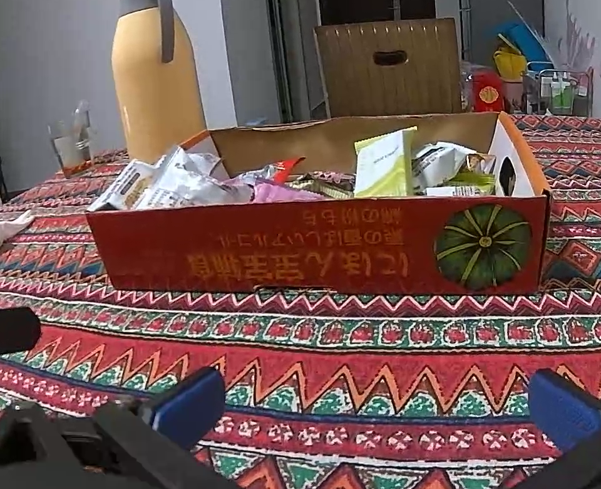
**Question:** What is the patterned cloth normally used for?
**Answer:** It is used to cover and protect a table.

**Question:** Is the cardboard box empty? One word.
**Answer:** No

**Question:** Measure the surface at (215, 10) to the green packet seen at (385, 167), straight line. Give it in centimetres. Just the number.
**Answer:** 273.2

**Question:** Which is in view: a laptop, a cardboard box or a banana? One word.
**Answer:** Box

